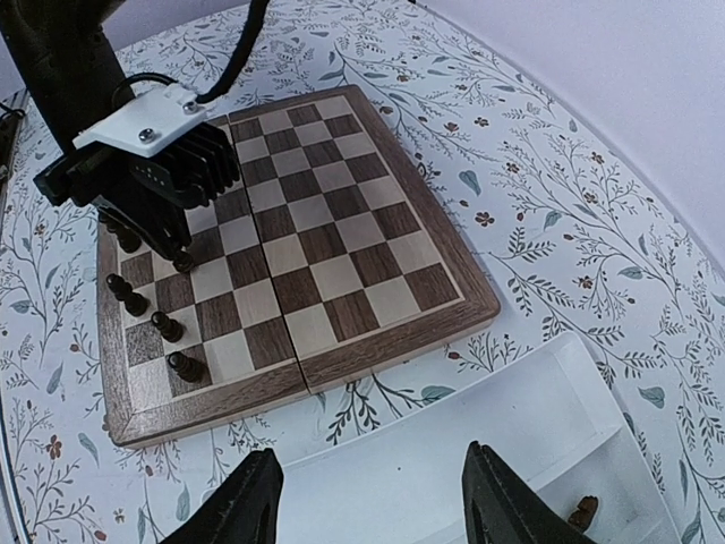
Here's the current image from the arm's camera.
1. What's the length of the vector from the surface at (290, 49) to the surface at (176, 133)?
Around 42.4 cm.
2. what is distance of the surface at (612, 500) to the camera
Around 20.6 cm.
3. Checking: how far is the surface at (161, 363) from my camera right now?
Around 23.2 cm.
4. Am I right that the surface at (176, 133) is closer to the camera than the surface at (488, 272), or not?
Yep.
